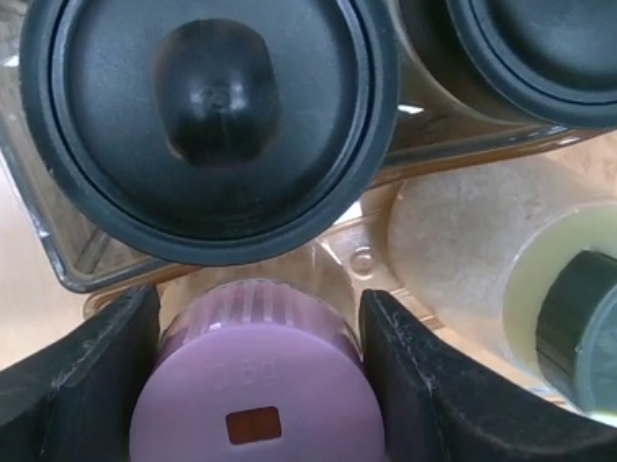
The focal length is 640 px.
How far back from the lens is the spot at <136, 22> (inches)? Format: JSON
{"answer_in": 3.8}
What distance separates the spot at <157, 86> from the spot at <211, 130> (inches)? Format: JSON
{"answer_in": 0.5}
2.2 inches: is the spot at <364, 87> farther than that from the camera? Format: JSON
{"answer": true}
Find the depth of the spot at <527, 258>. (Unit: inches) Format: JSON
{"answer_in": 6.0}
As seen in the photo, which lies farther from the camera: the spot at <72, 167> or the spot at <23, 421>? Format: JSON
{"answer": "spot at <72, 167>"}
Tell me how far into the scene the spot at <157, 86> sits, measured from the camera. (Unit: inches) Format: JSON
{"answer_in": 3.8}
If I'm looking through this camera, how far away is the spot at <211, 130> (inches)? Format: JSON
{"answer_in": 3.7}
